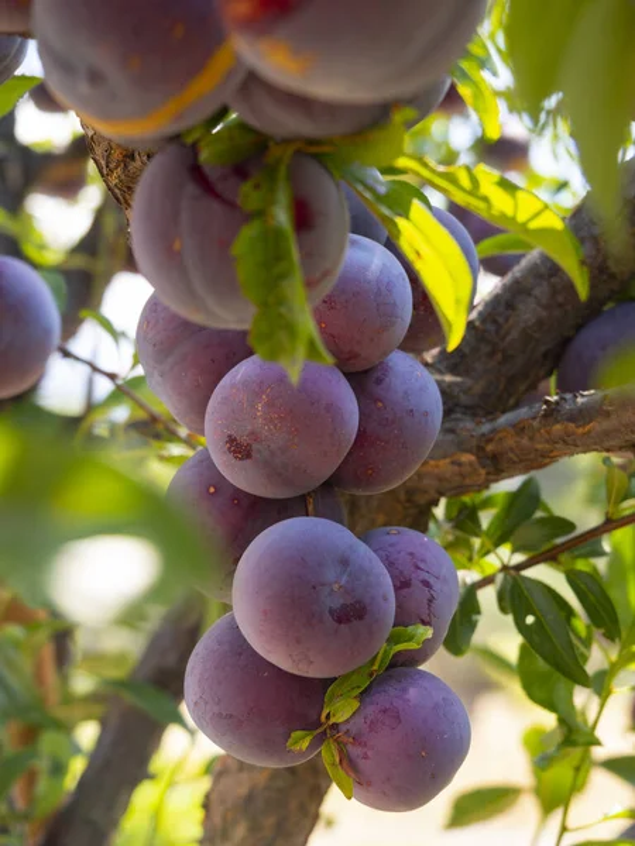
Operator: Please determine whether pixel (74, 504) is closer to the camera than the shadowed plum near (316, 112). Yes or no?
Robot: yes
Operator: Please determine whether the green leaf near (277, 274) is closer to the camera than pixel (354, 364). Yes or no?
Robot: yes
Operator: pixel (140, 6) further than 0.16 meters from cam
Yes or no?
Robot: yes
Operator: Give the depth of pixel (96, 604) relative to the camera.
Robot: around 29.0 centimeters
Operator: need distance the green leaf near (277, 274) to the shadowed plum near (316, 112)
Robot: around 4.3 centimeters
